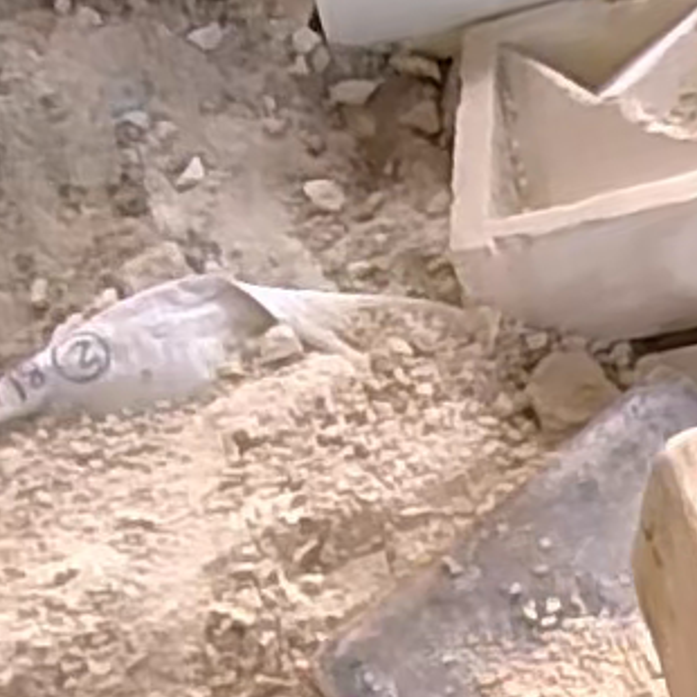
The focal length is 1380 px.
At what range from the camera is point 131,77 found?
898 millimetres

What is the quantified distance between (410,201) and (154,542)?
0.908ft

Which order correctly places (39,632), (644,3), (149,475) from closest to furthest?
(39,632), (149,475), (644,3)

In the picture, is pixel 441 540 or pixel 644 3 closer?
pixel 441 540

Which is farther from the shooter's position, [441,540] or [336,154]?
[336,154]

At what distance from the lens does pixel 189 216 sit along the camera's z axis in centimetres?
81.9

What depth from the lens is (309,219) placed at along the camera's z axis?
82.8cm

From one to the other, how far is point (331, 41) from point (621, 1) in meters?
0.184

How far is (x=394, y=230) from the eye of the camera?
2.688ft

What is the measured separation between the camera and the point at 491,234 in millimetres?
734

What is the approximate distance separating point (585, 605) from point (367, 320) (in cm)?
21.7

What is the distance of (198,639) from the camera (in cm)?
64.1

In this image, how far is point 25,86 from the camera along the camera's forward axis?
895 millimetres

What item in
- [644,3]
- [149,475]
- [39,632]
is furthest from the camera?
[644,3]

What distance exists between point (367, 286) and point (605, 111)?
0.168 m

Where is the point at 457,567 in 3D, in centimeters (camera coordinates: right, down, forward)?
(5.2, 10.5, 65.7)

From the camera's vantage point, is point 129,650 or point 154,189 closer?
point 129,650

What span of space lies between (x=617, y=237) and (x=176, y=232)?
257 mm

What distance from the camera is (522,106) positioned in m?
0.815

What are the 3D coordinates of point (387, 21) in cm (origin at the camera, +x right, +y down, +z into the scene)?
(2.4, -20.0, 84.6)

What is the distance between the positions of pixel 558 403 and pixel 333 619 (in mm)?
177

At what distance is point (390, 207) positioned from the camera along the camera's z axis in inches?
32.70

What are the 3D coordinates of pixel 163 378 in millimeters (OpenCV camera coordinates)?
(-100, 17, 754)
